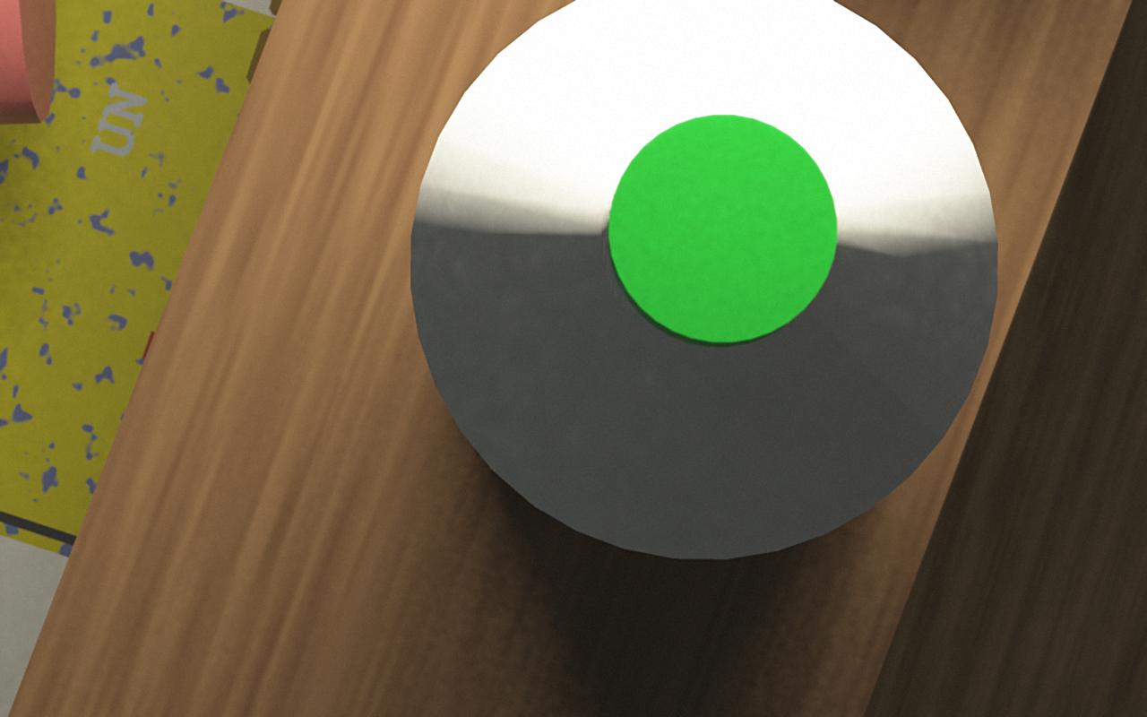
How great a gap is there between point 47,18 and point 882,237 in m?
0.55

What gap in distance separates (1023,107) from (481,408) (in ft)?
0.89

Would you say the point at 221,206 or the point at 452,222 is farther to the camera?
the point at 221,206

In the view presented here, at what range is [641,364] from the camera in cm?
58.5

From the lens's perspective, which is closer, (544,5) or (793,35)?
(793,35)

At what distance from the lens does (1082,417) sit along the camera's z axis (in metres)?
2.02

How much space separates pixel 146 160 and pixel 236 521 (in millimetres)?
400

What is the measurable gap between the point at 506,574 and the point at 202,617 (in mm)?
62

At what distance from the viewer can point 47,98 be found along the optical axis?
1102 millimetres

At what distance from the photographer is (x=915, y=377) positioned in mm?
614

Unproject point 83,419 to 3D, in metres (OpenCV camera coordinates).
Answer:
(-0.144, 0.018, 1.245)

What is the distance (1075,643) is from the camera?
202.0 cm

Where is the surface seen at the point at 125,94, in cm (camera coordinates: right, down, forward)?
(-13.2, -7.8, 124.9)

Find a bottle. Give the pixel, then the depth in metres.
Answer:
(703, 270), 0.553 metres

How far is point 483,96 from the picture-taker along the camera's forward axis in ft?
2.06

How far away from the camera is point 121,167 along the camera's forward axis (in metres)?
1.25

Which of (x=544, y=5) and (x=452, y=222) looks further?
(x=544, y=5)

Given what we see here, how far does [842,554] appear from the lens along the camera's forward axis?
863 mm
